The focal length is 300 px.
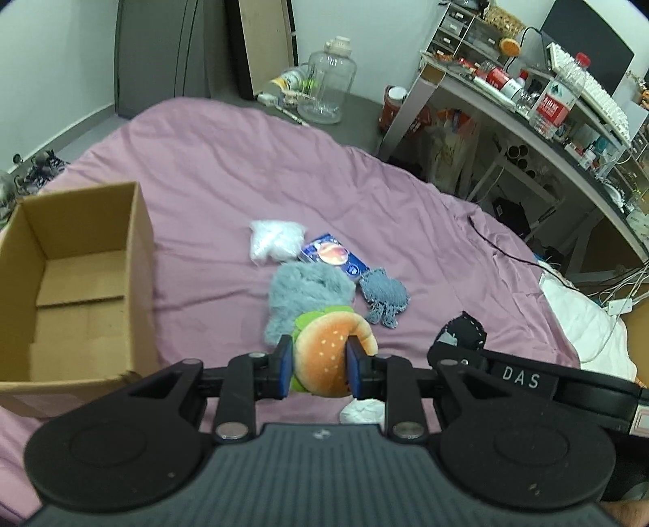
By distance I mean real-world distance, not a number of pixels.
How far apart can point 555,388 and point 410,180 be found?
0.50m

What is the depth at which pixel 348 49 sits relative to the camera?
0.56 meters

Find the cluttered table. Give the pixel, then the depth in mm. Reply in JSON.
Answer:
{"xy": [507, 106], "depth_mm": 435}

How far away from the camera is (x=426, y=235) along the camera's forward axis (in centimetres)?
44.9

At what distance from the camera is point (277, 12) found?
27.34 inches

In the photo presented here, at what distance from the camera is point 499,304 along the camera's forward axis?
1.362ft

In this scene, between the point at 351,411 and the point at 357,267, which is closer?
the point at 351,411

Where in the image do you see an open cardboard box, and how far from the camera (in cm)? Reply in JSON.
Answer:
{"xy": [77, 260], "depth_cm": 26.8}

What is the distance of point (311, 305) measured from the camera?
24.2cm

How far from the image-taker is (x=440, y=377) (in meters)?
0.09

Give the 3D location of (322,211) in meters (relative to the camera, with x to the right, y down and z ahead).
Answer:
(0.003, -0.085, 0.434)

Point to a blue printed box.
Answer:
(335,258)

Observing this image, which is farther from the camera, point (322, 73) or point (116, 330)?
point (322, 73)

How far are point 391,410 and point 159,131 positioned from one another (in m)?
0.56

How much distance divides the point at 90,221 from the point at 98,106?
1.45m

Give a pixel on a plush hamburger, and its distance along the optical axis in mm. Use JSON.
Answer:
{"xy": [325, 353], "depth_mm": 134}

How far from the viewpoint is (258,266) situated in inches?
13.22

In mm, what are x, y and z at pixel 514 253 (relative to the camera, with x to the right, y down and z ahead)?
(378, -32, 501)

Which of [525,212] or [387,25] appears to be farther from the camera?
[525,212]

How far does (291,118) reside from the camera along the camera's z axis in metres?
0.65

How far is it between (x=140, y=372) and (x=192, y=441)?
0.474 ft

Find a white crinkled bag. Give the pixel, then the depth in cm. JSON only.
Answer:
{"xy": [274, 241], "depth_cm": 34.0}

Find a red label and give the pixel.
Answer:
(556,105)
